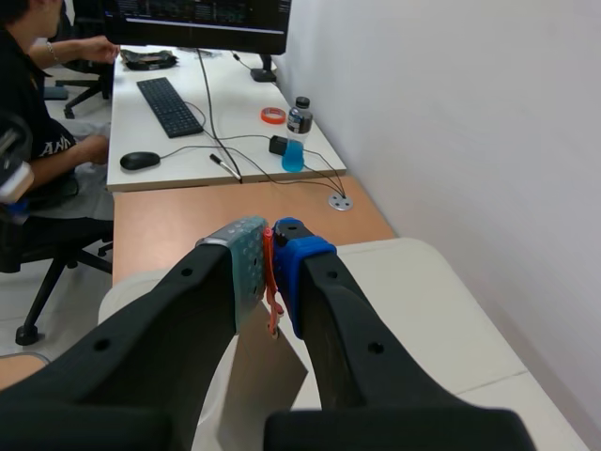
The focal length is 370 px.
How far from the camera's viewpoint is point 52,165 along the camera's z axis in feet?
3.278

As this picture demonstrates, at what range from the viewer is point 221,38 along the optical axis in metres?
1.269

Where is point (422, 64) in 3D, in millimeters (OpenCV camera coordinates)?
(264, -362, 830)

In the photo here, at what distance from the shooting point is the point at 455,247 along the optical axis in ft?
2.613

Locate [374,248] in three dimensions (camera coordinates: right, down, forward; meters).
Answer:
(0.117, 0.043, 0.633)

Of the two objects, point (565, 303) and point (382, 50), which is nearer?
point (565, 303)

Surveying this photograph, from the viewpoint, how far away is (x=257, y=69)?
156.9 centimetres

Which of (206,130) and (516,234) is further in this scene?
(206,130)

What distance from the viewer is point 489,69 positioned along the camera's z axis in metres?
0.667

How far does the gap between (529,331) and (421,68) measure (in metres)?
0.594

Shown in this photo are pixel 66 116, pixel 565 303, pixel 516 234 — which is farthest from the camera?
pixel 66 116

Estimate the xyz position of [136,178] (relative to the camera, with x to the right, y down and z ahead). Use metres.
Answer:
(-0.453, -0.119, 0.978)

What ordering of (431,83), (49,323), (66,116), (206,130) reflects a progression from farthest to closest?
1. (66,116)
2. (49,323)
3. (206,130)
4. (431,83)

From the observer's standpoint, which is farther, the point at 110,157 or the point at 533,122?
the point at 110,157

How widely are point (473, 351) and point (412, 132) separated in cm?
55.0

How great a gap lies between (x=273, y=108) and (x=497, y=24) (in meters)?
0.864

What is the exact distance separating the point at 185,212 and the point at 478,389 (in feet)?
2.434

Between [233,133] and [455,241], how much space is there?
30.66 inches

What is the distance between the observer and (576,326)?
1.868 feet

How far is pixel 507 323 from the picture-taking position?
691mm

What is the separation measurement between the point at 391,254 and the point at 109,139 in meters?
0.946

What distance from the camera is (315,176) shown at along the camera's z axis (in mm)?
1135

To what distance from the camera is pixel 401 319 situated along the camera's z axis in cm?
53.5
